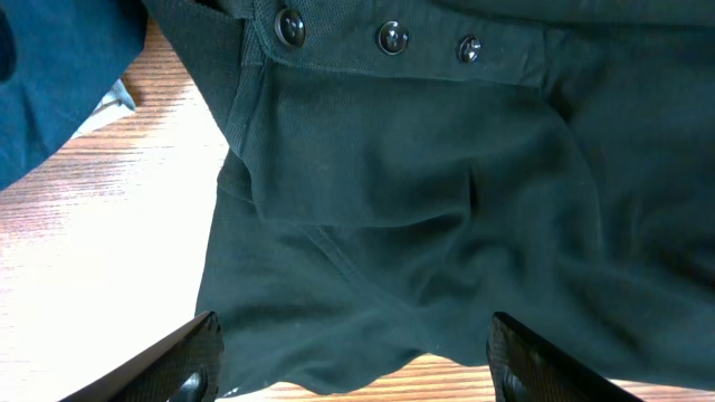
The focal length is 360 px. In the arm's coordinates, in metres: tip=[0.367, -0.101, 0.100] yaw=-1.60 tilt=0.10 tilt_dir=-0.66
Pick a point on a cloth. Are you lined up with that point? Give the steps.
Cloth: pixel (450, 191)
Spot straight below the gripper: (346, 207)
Offset right in the picture ≈ 0.054 m
Offset up in the picture ≈ 0.005 m
Picture right, in the arm's axes = (cos(yaw), sin(yaw)) = (cos(-1.60), sin(-1.60)) = (-0.029, -1.000)
Picture up, in the arm's axes = (-sin(yaw), cos(yaw)) = (1.000, -0.029)
Move = offset right × picture right + offset up × picture up = 0.054 × (-0.029, -1.000) + 0.005 × (1.000, -0.029) = (0.003, -0.054) m
Target = tip + move = (0.367, -0.101) + (0.003, -0.054) = (0.370, -0.155) m
Distance to move = √(0.003² + (-0.054)²) = 0.054 m
Lined up (within 0.02 m)? 0.054 ≥ 0.02, so no
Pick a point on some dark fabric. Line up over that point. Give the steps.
Dark fabric: pixel (75, 45)
Spot straight below the gripper: (346, 207)
Offset right in the picture ≈ -0.087 m
Offset up in the picture ≈ 0.070 m
Picture right, in the arm's axes = (cos(yaw), sin(yaw)) = (cos(-1.60), sin(-1.60)) = (-0.029, -1.000)
Picture up, in the arm's axes = (-sin(yaw), cos(yaw)) = (1.000, -0.029)
Move = offset right × picture right + offset up × picture up = -0.087 × (-0.029, -1.000) + 0.070 × (1.000, -0.029) = (0.073, 0.085) m
Target = tip + move = (0.367, -0.101) + (0.073, 0.085) = (0.440, -0.016) m
Distance to move = √(0.073² + 0.085²) = 0.112 m
Lined up already (within 0.02 m)? 0.112 ≥ 0.02, so no
